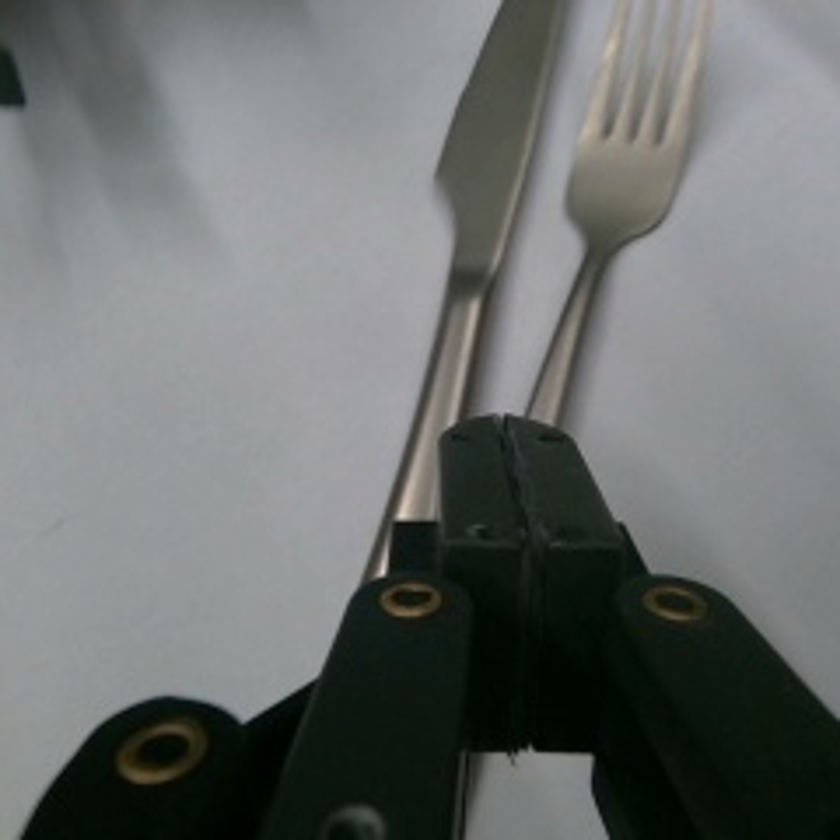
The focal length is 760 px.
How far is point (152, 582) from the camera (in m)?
0.15
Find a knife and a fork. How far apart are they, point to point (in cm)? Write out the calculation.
Knife: at (498, 113), depth ≈ 17.9 cm
Fork: at (638, 124), depth ≈ 17.4 cm
Gap across the image ≈ 3.2 cm
Depth gap = 17.9 − 17.4 = 0.5 cm
Straight-line distance = √(gap across the image² + depth gap²) = √(3.2² + 0.5²) = 3.2 cm
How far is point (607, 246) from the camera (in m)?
0.16
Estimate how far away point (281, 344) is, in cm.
17.0
